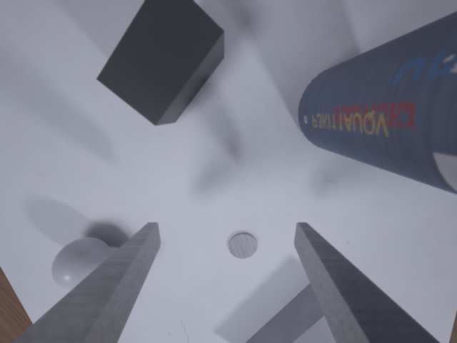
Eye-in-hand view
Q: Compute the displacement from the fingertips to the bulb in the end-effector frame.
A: left: 9.7 cm, down: 2.5 cm, forward: 0.4 cm
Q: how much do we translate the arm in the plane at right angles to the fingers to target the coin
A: right: 1.2 cm, down: 3.7 cm
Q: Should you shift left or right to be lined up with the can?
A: right
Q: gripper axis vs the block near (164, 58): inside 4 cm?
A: nope
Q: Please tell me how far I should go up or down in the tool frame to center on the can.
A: up: 7.2 cm
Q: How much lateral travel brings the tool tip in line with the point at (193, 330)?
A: left: 3.3 cm
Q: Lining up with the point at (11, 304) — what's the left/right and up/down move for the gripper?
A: left: 19.1 cm, down: 9.7 cm
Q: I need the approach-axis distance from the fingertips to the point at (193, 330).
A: 2.6 cm
